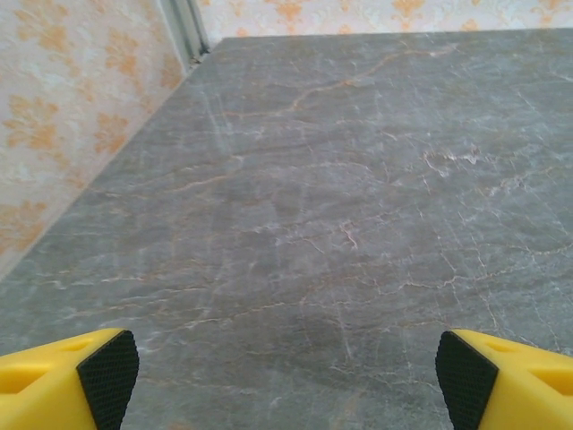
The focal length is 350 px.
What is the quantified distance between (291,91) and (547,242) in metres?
0.252

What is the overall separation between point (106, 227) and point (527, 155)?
0.309 m

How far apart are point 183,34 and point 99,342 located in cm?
49.8

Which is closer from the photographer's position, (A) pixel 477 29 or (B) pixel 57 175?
(B) pixel 57 175

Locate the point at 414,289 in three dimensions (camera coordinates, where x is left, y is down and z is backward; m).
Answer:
(-0.072, 0.040, -0.191)

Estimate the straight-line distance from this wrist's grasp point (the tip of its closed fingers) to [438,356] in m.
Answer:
0.041

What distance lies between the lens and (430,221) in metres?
0.220

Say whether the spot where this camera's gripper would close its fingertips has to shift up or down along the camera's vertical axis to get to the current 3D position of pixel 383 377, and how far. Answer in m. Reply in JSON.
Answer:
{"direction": "down", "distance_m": 0.041}

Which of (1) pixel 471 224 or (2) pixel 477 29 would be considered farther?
(2) pixel 477 29

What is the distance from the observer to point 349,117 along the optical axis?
1.007ft

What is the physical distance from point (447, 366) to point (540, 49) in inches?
14.70

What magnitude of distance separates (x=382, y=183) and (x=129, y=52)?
34.5cm

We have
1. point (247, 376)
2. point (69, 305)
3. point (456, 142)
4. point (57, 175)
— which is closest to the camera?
point (247, 376)

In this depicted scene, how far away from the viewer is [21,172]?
0.312 m

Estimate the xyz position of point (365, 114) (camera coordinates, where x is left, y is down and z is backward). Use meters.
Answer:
(-0.073, -0.089, -0.307)

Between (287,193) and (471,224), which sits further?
(287,193)

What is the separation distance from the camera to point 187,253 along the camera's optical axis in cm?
23.3

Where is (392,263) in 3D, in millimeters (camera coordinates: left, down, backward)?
(-64, 28, -204)

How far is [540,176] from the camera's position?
0.230 m

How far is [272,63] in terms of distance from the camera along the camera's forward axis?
0.403m

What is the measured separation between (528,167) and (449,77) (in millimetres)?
131

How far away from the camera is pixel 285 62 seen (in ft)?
1.311

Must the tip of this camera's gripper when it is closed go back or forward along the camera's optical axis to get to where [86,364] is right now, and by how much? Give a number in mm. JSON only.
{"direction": "back", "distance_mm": 21}

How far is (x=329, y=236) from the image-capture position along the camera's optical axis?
0.737ft

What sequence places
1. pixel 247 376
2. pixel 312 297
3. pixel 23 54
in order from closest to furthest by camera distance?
pixel 247 376 < pixel 312 297 < pixel 23 54

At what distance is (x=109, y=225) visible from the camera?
0.263 meters

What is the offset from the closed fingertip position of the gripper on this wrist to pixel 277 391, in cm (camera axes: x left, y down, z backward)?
(0.4, 5.0, -7.4)
